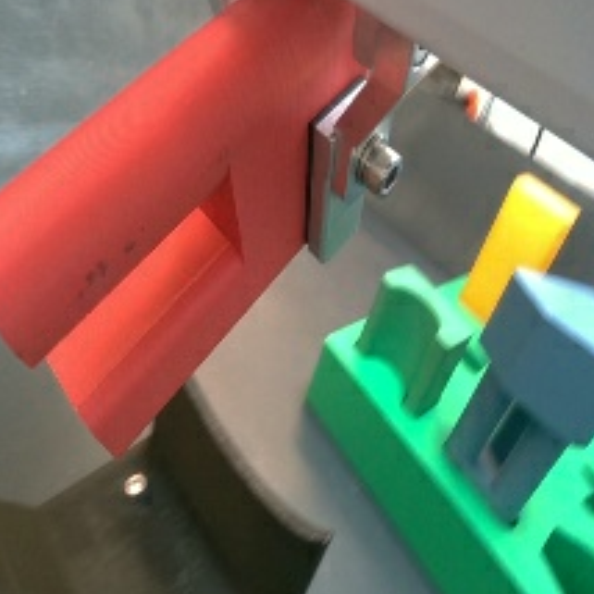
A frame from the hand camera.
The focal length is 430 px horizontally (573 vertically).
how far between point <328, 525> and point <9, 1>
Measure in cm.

41 cm

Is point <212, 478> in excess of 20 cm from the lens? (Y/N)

Y

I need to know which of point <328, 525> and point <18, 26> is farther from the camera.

point <18, 26>

